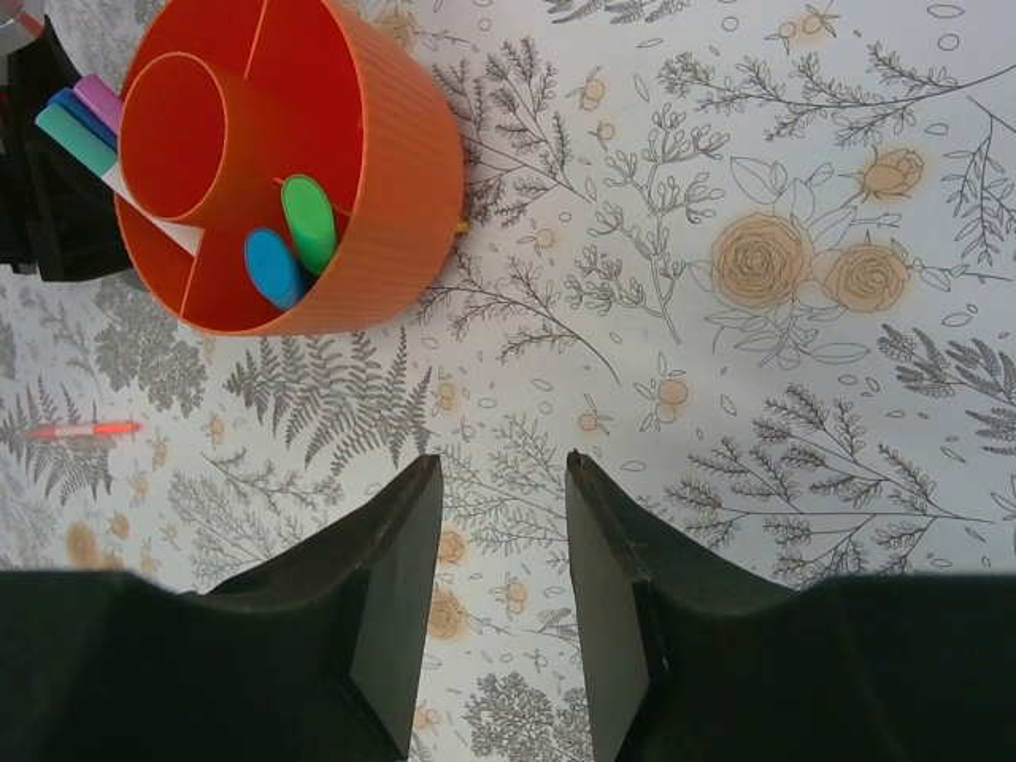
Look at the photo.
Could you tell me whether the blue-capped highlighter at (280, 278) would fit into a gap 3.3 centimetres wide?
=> Yes.
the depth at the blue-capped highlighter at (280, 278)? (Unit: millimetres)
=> 222 millimetres.
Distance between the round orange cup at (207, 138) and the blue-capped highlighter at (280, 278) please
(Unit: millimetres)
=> 96 millimetres.
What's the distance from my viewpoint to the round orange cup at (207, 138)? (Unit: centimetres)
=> 26.7 centimetres.
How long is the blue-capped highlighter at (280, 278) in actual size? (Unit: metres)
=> 0.029 metres.
